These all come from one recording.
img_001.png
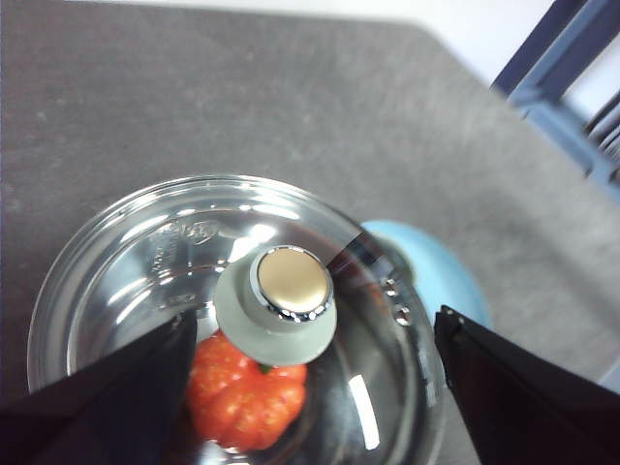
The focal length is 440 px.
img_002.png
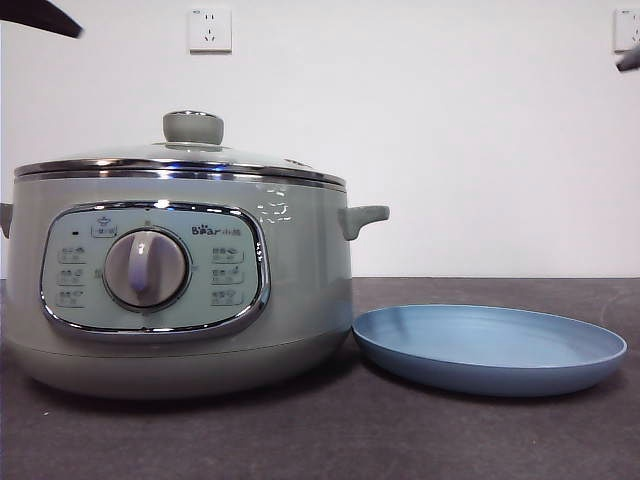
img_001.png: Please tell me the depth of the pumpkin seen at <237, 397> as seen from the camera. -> 10.5 in
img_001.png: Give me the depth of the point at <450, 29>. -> 45.8 in
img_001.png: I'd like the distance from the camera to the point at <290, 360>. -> 8.9 in
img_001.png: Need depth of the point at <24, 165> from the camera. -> 16.7 in
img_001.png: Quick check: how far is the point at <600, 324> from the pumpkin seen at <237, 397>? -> 22.0 in
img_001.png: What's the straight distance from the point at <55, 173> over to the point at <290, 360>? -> 13.4 in
